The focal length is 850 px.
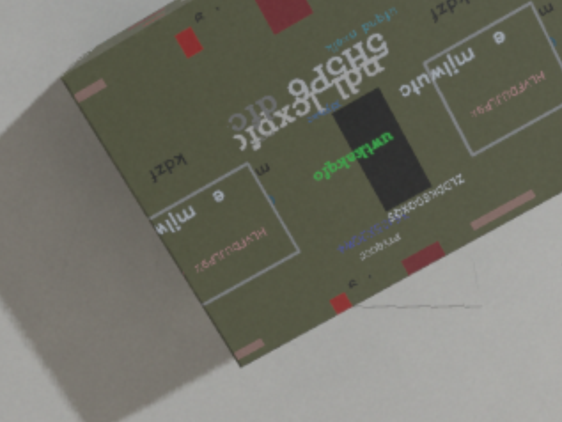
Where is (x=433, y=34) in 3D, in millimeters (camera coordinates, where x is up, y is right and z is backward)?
(40, 35, -195)

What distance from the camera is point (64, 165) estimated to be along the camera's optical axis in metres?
0.240

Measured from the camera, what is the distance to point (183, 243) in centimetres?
20.2

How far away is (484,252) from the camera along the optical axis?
0.264 m

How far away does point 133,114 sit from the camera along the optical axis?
19.2 cm

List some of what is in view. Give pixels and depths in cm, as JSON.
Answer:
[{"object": "box", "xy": [394, 77], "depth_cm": 19.7}]

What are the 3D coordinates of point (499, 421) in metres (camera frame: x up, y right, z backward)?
(-0.065, 0.068, -0.281)

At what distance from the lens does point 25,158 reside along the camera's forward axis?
23.8 cm

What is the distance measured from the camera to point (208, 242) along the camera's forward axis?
0.203m

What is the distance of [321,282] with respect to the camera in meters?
0.209

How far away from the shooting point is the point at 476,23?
0.641ft
